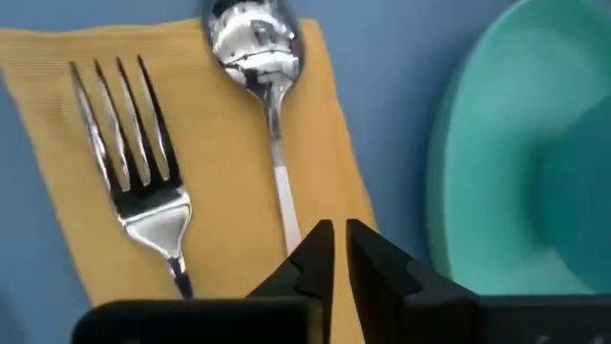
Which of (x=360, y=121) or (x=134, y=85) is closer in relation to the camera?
(x=134, y=85)

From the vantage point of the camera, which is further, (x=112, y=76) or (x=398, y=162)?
(x=398, y=162)

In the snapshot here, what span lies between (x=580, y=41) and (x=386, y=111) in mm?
187

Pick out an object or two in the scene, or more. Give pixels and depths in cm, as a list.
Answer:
- yellow napkin [220,163]: 13.0 cm
- spoon [255,48]: 13.1 cm
- fork [151,198]: 11.6 cm

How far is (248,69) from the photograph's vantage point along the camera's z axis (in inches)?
5.12

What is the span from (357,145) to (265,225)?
6.2 cm

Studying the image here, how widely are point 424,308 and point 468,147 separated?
0.17 m

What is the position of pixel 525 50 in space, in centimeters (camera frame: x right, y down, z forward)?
(15.0, -8.7, 21.1)

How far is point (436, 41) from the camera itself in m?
0.18

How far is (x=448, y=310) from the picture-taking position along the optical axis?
0.04 metres

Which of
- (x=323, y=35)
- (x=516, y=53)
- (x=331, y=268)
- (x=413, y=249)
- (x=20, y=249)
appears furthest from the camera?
(x=516, y=53)

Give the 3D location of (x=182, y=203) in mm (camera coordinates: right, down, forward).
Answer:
(-49, 11, 120)

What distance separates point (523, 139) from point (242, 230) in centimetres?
20.2

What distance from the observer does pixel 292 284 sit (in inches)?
2.48

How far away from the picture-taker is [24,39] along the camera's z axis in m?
0.10

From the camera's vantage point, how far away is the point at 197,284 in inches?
4.94

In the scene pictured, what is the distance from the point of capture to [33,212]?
10.6cm

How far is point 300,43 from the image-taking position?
0.14 meters
